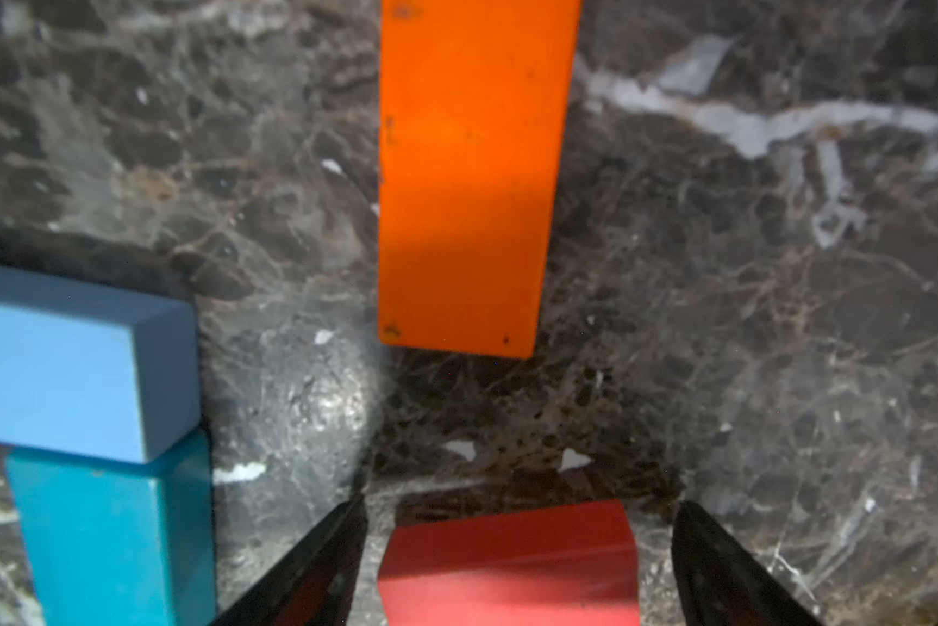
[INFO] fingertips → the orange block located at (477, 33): 10 cm
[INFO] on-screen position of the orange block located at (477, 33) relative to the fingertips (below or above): above
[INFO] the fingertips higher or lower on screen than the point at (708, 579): higher
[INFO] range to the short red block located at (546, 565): 8 cm
